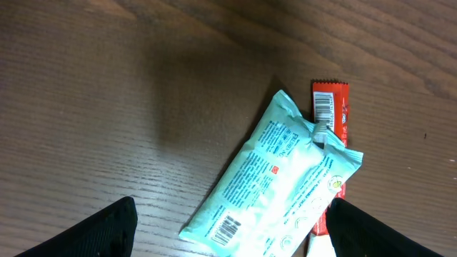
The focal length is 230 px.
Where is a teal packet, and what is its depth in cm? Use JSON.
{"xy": [278, 186], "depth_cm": 16.3}
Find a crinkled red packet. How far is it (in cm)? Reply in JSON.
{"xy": [330, 92], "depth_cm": 18.3}
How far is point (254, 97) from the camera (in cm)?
18.1
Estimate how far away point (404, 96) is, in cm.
19.9
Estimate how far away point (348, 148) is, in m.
0.196
